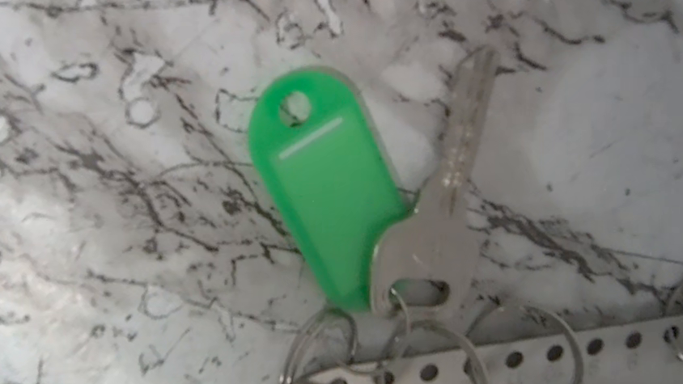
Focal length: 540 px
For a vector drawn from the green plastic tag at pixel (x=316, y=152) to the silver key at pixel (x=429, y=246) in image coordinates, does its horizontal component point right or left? right
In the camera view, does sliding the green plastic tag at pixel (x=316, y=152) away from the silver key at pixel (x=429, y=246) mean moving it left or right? left
